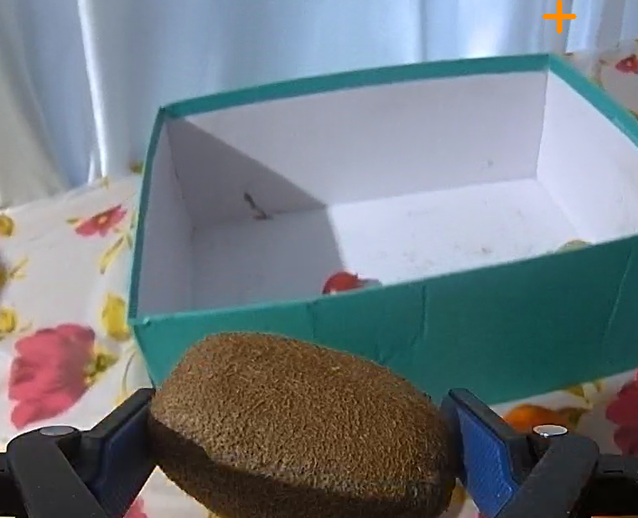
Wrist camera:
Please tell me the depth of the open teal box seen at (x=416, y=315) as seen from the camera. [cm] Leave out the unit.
27.1
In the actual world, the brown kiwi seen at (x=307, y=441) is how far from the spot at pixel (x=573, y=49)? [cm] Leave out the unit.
66.1
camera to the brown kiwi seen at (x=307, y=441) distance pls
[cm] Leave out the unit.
11.4
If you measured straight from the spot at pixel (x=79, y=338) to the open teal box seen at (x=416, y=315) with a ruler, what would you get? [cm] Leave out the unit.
23.7
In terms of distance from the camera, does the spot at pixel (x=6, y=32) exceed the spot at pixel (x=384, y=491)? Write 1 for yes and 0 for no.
1
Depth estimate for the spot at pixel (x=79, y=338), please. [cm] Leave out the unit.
39.4
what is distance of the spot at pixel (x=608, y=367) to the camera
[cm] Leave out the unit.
32.7
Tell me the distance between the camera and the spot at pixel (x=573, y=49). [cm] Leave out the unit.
64.3
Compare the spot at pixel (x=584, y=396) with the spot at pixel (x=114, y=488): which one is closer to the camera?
spot at pixel (x=114, y=488)
